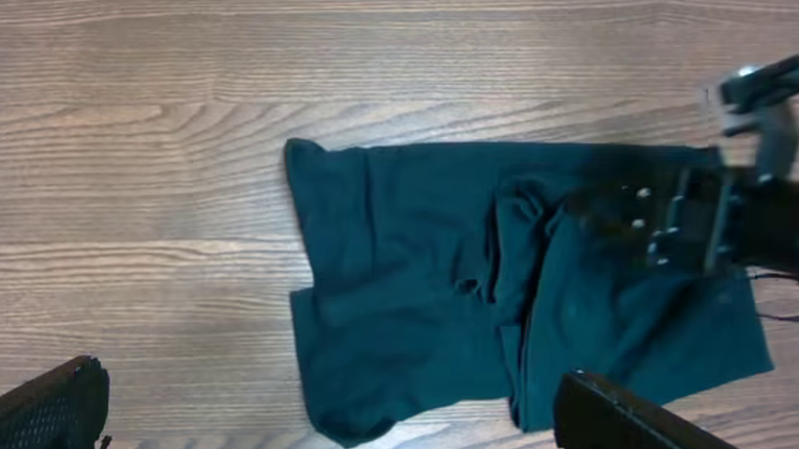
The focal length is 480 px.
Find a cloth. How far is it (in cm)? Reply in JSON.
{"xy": [471, 300], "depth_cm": 40.9}
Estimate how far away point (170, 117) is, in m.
0.425
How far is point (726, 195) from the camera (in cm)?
28.1
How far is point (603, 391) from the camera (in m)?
0.081
